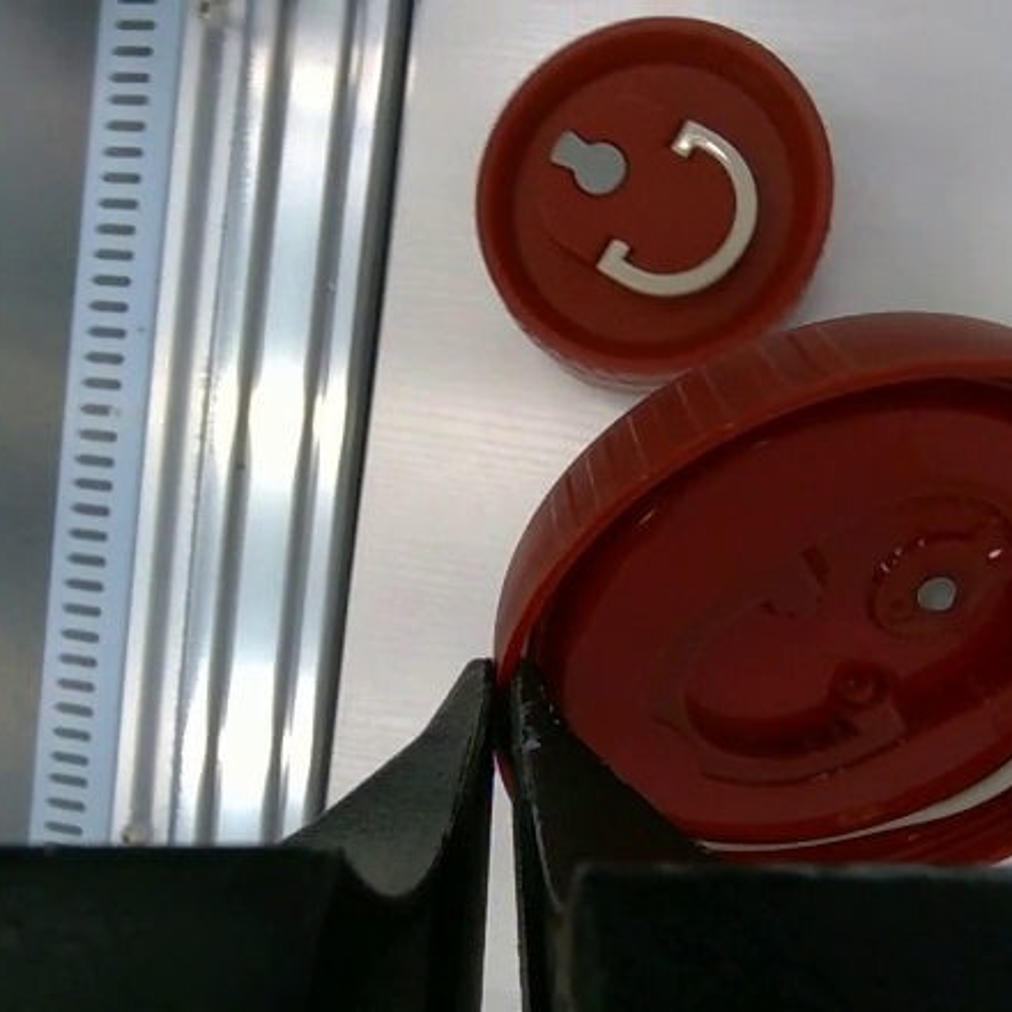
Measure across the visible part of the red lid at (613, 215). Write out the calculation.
Real size ≈ 11.2 cm
Opposite edges: (494, 275), (814, 115)
Size in the image = sqrt((814 - 494)^2 + (275 - 115)^2) = 358 px
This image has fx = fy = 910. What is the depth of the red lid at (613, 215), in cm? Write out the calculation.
Distance = focal length * real size / size in the image = 910 * 11.2 / 358 = 28.5 cm
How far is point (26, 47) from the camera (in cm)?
38.7
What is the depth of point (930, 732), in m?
0.16
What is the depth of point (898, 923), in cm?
3.3
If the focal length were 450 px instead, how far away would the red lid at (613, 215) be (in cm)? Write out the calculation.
Distance = focal length * real size / size in the image = 450 * 11.2 / 358 = 14.1 cm
